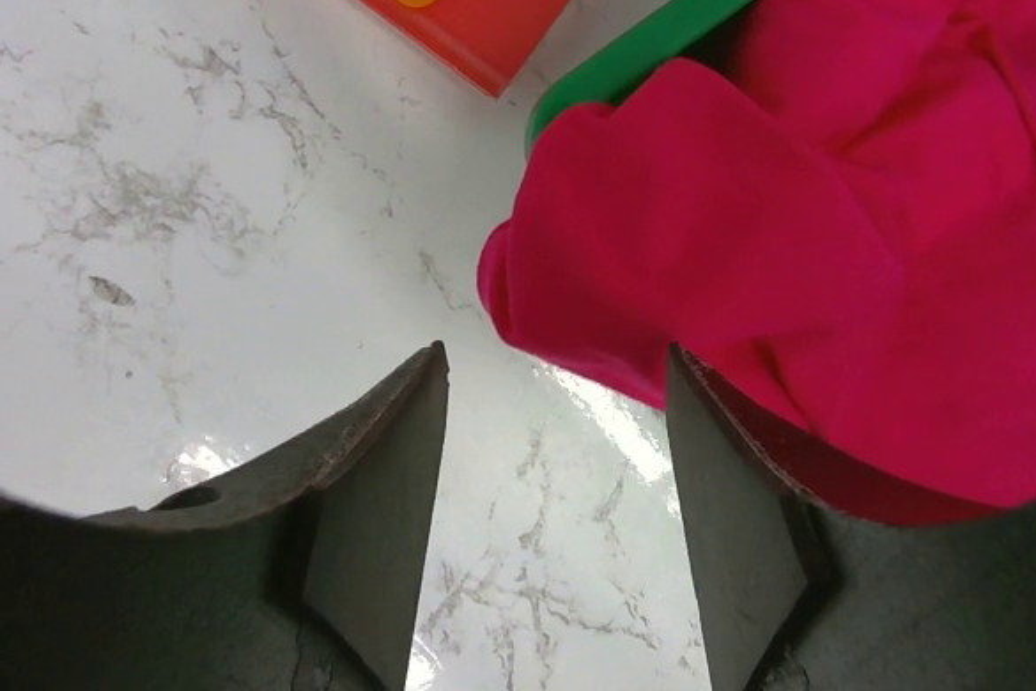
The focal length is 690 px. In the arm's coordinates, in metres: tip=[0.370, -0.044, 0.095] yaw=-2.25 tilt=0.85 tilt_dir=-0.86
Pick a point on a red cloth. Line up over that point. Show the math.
Red cloth: at (946, 186)
Spot straight below the gripper: (548, 359)
Gap right in the image ≈ 0.125 m
Gap up in the image ≈ 0.043 m
Image right, in the arm's axes = (cos(yaw), sin(yaw)) = (cos(-2.25), sin(-2.25)) = (-0.628, -0.778)
Image up, in the arm's axes = (-sin(yaw), cos(yaw)) = (0.778, -0.628)
Move = gap right × image right + gap up × image up = 0.125 × (-0.628, -0.778) + 0.043 × (0.778, -0.628) = (-0.045, -0.124) m
Goal = tip + move = (0.370, -0.044) + (-0.045, -0.124) = (0.325, -0.168) m
Distance to move = √((-0.045)² + (-0.124)²) = 0.132 m
Lined up to begin with (within 0.02 m)? 0.132 ≥ 0.02, so no
